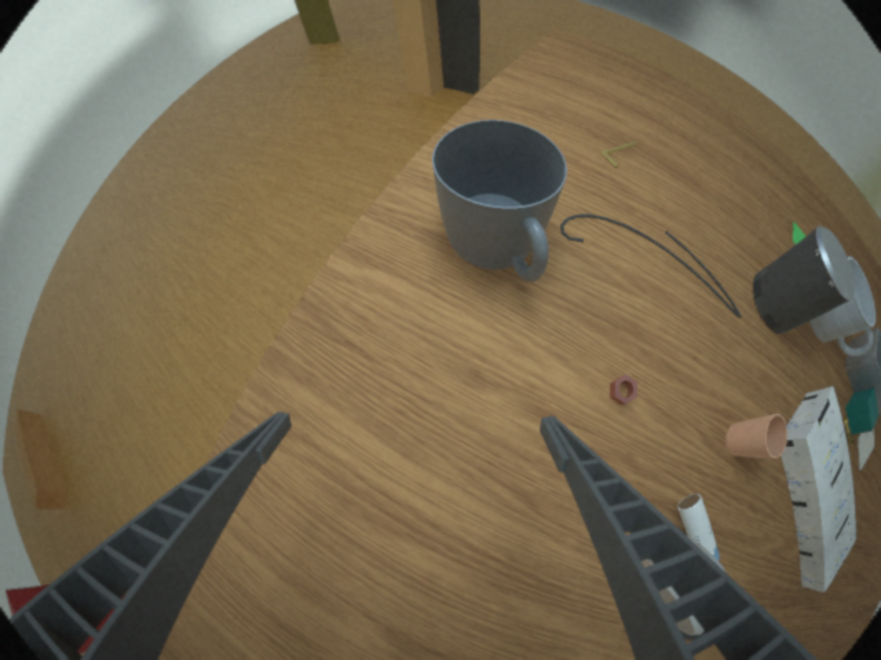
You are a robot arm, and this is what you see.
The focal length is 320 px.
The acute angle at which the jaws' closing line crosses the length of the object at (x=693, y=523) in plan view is 64 degrees.
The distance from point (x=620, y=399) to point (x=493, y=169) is 21 centimetres.
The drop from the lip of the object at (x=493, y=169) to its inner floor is 8 centimetres.
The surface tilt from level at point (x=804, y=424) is 89 degrees.
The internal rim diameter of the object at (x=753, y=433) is 3 centimetres.
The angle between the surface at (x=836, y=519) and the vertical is 90 degrees.
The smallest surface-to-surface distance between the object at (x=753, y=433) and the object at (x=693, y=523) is 5 centimetres.
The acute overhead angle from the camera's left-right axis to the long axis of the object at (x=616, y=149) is 29 degrees.
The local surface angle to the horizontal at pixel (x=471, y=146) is 89 degrees.
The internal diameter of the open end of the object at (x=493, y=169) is 9 centimetres.
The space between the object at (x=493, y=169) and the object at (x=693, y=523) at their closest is 21 centimetres.
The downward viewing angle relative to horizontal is 72 degrees.
